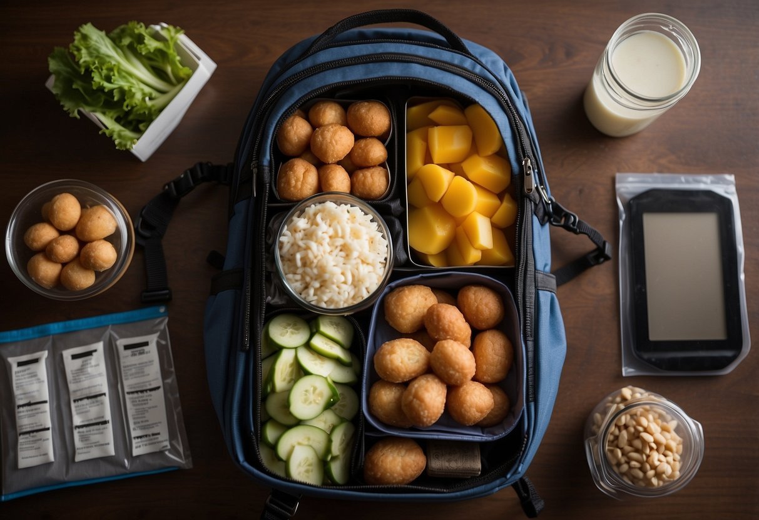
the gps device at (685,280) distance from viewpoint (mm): 629
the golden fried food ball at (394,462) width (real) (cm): 4.9
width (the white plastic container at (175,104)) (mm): 111
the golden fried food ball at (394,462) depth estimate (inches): 21.7
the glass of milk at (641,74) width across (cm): 7.8
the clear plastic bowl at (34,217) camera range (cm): 62.3
